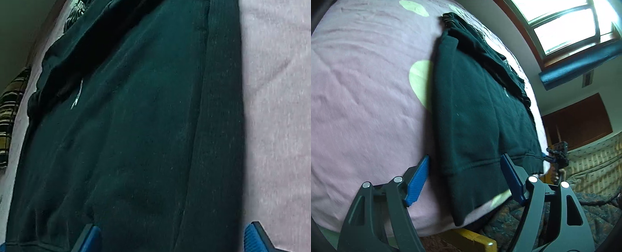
### What is the distance between the camera and the striped cloth at 2,126 in centimetres?
89.7 cm.

### Kindly provide the distance between the striped cloth at 2,126 and the point at 274,242. Use centimetres.
100.7 cm.

### What's the camera-distance offset of the point at 74,195 beyond the point at 203,229 in centimetres?
11.5 cm.

### Tell me the distance between the camera and the point at 236,13. Use centimetres.
15.5 cm.

